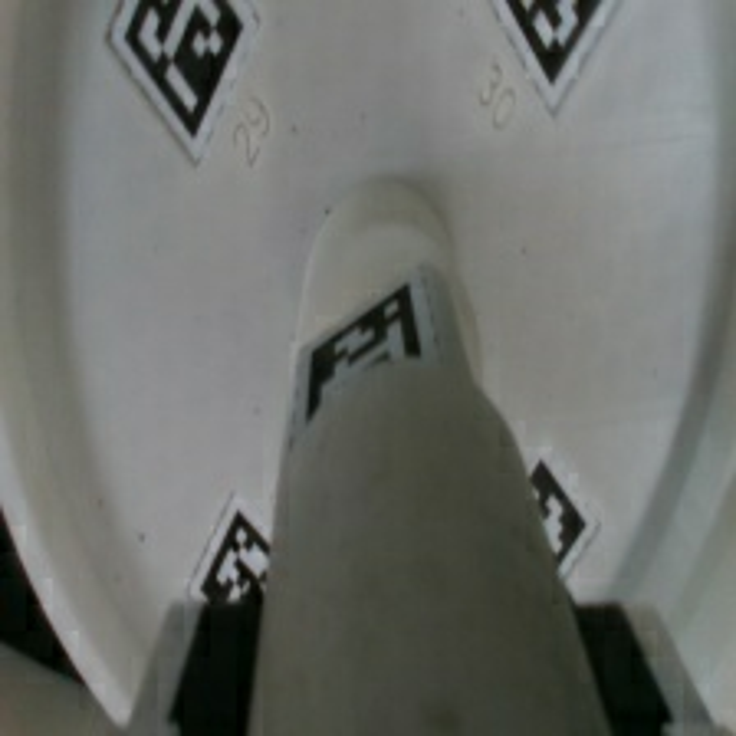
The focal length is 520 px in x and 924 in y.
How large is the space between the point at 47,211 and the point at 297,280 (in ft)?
0.20

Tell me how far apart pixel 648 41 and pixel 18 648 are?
19.9cm

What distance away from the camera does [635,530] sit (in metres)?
0.15

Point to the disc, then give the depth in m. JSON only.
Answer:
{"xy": [165, 297], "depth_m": 0.137}

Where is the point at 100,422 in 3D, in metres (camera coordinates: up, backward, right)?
(-0.009, -0.144, -0.075)

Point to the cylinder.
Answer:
(395, 428)

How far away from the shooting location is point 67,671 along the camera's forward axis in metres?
0.16

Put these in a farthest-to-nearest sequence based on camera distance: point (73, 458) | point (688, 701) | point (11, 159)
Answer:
point (73, 458) → point (11, 159) → point (688, 701)

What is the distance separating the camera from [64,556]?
14.3 centimetres

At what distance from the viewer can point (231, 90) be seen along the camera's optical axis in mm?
126

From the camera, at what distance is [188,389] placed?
5.62 inches

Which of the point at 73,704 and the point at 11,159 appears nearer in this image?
the point at 11,159

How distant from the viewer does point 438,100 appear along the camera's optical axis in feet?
0.42

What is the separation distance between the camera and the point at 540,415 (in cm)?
14.7

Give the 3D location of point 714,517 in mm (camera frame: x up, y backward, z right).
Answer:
(-24, -141, 93)

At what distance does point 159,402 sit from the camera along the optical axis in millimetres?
143

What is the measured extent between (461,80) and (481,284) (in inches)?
1.19

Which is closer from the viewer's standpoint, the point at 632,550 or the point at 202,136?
the point at 202,136

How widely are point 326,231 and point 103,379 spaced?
0.07 meters
